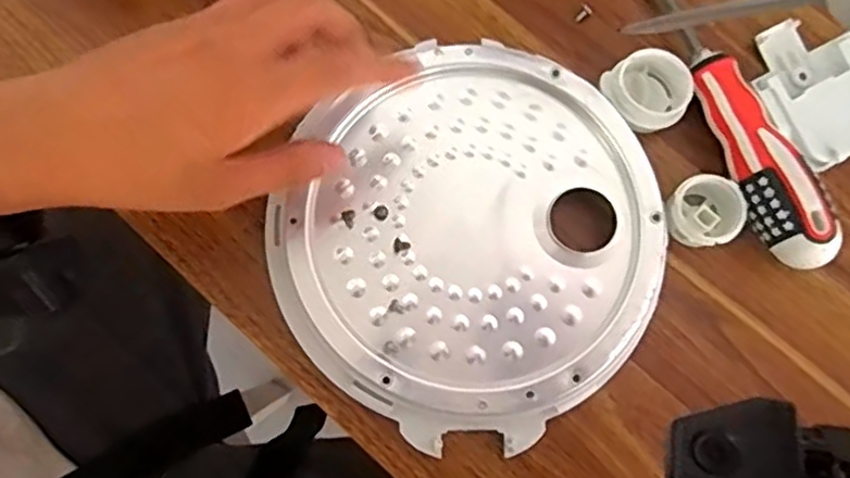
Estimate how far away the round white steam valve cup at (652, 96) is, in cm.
37.0
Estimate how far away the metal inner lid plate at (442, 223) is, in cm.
35.1
